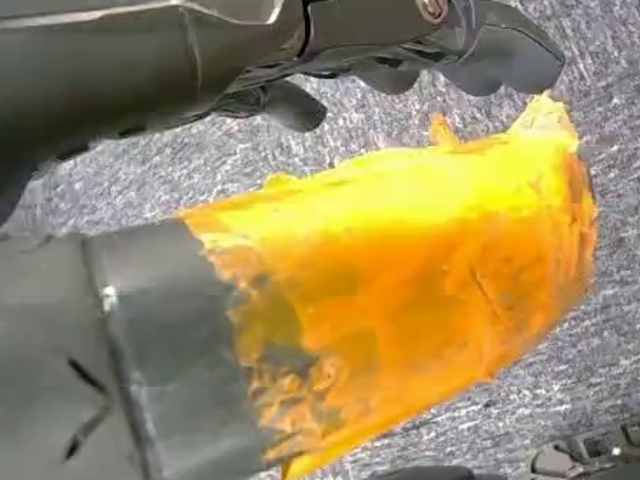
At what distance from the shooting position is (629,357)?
0.521 metres

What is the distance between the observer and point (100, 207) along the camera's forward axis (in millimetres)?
1018

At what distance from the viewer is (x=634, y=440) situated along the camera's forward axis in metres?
0.498

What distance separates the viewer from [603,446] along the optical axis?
0.511 m

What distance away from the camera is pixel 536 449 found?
56.3 centimetres

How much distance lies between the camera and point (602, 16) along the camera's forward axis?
56.3 centimetres

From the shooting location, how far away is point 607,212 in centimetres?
54.6

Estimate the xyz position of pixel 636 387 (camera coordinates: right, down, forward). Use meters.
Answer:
(0.279, 0.130, 0.515)

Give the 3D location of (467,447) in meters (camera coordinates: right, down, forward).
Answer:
(0.148, 0.209, 0.606)

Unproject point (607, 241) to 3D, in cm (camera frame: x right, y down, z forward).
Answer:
(26.5, 0.1, 54.3)

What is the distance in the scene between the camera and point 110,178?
1.011 metres

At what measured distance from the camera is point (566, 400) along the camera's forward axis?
55.1 cm
